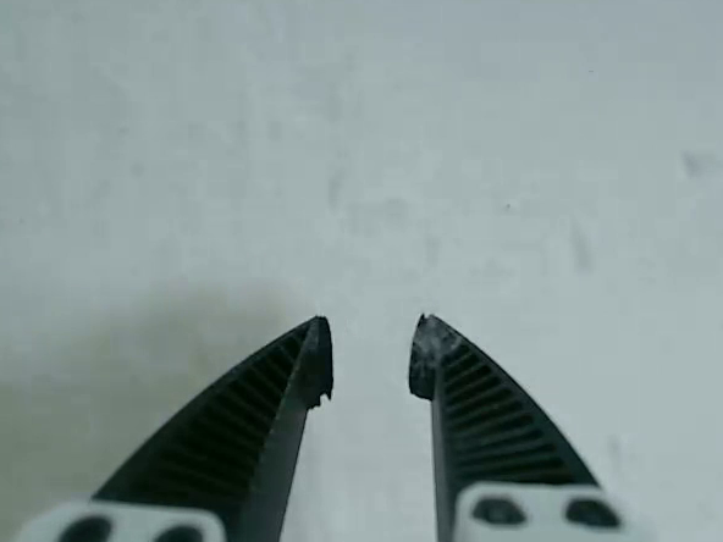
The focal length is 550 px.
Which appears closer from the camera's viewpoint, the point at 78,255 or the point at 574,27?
the point at 78,255

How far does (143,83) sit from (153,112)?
11mm

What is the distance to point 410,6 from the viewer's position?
212 millimetres

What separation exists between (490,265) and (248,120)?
98 mm

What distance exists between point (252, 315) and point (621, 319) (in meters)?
0.14

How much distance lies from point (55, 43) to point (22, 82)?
0.02m

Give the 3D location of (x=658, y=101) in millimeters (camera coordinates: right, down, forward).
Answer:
(129, -73, 237)

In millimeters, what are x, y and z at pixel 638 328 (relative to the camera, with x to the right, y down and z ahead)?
(107, 22, 210)

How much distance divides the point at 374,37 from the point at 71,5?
0.10 m

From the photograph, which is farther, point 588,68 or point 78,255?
point 588,68

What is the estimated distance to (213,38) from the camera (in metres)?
0.19

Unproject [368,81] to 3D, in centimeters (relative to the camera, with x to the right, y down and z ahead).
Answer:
(0.2, -6.9, 20.2)

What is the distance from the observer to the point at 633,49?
0.24m

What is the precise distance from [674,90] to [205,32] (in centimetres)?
19.7

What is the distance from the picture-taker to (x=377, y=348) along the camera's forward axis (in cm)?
18.1

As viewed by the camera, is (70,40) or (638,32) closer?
(70,40)

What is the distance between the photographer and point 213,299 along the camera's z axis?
17.2cm

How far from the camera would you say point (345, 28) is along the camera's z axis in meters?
0.20

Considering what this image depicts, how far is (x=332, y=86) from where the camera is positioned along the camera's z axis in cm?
19.8

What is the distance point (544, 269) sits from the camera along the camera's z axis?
0.20 meters

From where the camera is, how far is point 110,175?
173 millimetres
